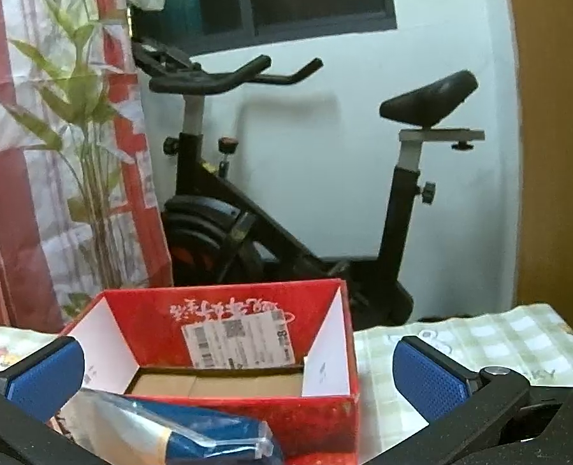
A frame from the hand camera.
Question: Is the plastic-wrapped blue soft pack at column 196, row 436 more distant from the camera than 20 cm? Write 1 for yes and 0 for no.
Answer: 1

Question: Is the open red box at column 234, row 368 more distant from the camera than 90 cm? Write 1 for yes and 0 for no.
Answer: 0

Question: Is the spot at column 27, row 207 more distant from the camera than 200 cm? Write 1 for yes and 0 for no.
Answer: 0

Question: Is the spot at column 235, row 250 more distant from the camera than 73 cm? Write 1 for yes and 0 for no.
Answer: 1

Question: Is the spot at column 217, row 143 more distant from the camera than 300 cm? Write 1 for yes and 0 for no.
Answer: 0

